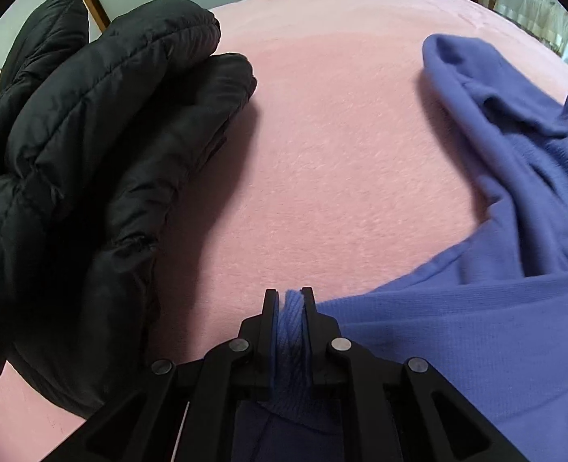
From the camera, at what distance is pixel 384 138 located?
0.142 meters

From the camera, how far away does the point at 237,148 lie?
0.166 m

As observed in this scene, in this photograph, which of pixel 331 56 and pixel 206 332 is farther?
pixel 331 56

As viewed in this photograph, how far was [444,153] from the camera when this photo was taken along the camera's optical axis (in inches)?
5.00

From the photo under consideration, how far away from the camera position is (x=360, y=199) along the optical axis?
125 millimetres

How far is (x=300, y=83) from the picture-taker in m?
0.196

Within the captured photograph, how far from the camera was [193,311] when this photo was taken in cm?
11.9

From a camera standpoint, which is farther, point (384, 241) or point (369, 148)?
point (369, 148)

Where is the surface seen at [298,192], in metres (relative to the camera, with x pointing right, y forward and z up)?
(0.008, 0.136, 0.021)

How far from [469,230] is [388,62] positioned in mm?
192

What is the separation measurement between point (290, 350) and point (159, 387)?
0.183 feet

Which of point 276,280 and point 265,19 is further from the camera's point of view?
point 265,19

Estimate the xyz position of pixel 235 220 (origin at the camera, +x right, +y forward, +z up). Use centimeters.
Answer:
(-2.7, 13.6, 0.6)

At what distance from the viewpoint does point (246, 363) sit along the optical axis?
0.224ft

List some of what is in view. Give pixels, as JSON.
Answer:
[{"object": "black puffer jacket", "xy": [82, 162]}, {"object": "purple hoodie", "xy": [467, 336]}]

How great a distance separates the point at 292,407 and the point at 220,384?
0.156ft

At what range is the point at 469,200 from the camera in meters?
0.110

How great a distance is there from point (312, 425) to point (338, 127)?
170 millimetres
